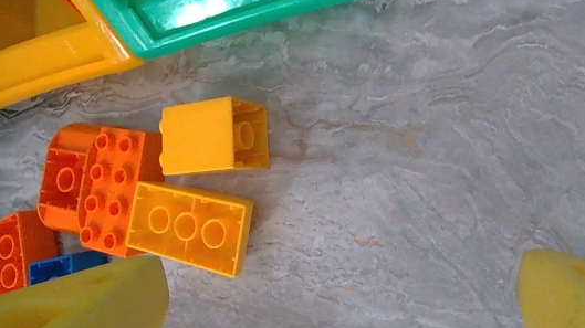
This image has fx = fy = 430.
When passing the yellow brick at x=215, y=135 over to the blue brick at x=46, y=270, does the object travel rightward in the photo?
No.
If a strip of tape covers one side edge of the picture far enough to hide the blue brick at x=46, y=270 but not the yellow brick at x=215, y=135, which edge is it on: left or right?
Left.
